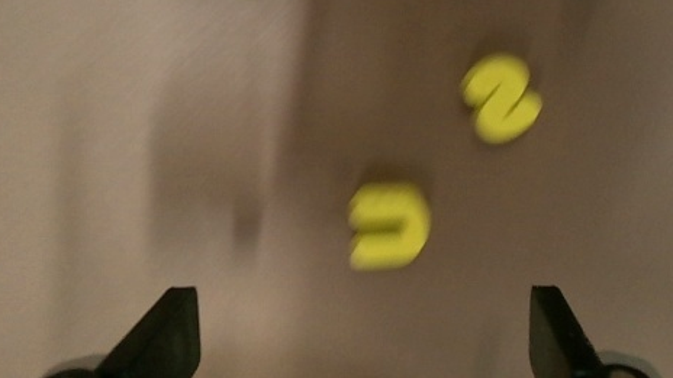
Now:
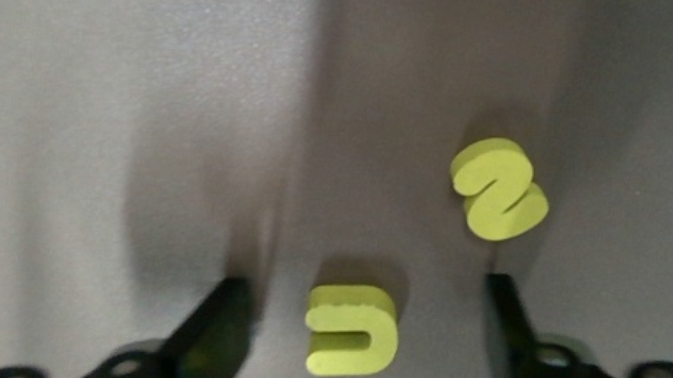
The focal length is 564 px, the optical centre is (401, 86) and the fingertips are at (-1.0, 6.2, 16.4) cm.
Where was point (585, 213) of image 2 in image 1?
[569, 114]
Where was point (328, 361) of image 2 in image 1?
[368, 253]
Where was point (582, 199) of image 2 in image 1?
[570, 100]
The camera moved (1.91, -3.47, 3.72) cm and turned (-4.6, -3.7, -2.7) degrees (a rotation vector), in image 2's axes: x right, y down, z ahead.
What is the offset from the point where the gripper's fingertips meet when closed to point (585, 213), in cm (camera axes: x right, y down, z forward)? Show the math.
Match in image 1: (569, 114)
Lens distortion: small
Without the rotation = (569, 114) rotated by (4.6, 3.7, 2.7) degrees = (609, 78)
Parallax in y = 78 - 213 = -135 px
Pixels from centre = 78 - 86 = -8 px
Depth = (focal length × move down - pixels from centre × move ahead) / parallax = (564 × (-3.47) - (-8) × 3.72) / (-135) = (-1957.08 - (-29.76)) / (-135) = -1927.32 / (-135) = 14.3 cm
Right of the camera = (x - centre x) × depth / focal length = (585 - 401) × 14.3 / 564 = 4.7 cm
Down from the camera = (y - centre y) × depth / focal length = (213 - 86) × 14.3 / 564 = 3.2 cm
Offset = (right, down, depth) - fingertips = (4.7, 3.2, 14.3) - (-1.0, 6.2, 16.4) = (5.7, -3.0, -2.1) cm
Between the fingers? no
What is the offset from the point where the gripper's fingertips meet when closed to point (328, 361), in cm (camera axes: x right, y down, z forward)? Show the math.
Match in image 1: (368, 253)
Lens distortion: small
Without the rotation = (368, 253) rotated by (4.6, 3.7, 2.7) degrees = (398, 204)
Parallax in y = 204 - 361 = -157 px
Pixels from centre = 204 - 86 = 118 px
Depth = (focal length × move down - pixels from centre × move ahead) / parallax = (564 × (-3.47) - 118 × 3.72) / (-157) = (-1957.08 - 438.96) / (-157) = -2396.04 / (-157) = 15.3 cm
Right of the camera = (x - centre x) × depth / focal length = (328 - 401) × 15.3 / 564 = -2.0 cm
Down from the camera = (y - centre y) × depth / focal length = (361 - 86) × 15.3 / 564 = 7.5 cm
Offset = (right, down, depth) - fingertips = (-2.0, 7.5, 15.3) - (-1.0, 6.2, 16.4) = (-1.0, 1.3, -1.1) cm
Between the fingers? maybe
